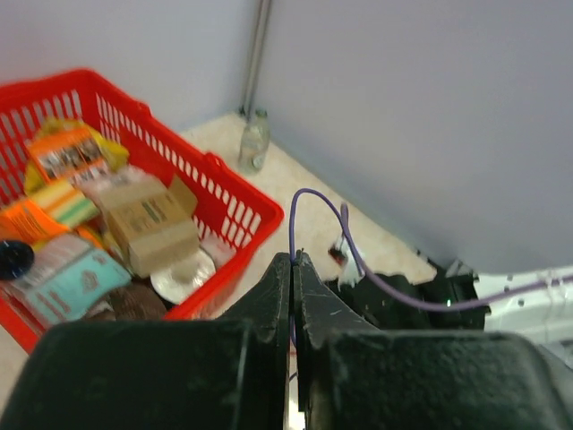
Q: Let's figure out how wide the box located at 154,232 is. (in m)
A: about 0.133 meters
Q: How far does the basket located at 128,123 lie from the point of view of this shot in m?
A: about 0.588 meters
